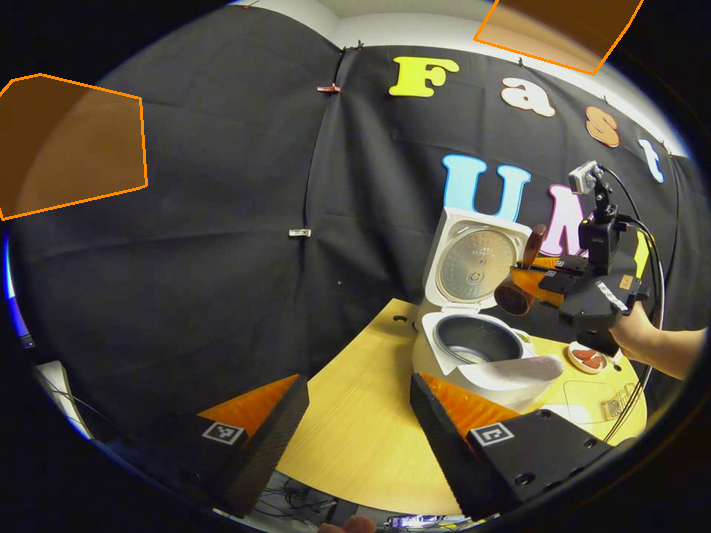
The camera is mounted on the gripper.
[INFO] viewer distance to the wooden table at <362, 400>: 16 inches
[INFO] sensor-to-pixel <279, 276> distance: 34 inches
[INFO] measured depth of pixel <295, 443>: 11 inches
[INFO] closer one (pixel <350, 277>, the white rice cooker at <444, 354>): the white rice cooker at <444, 354>
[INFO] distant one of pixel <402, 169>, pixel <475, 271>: pixel <402, 169>
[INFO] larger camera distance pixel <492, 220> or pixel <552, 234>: pixel <552, 234>
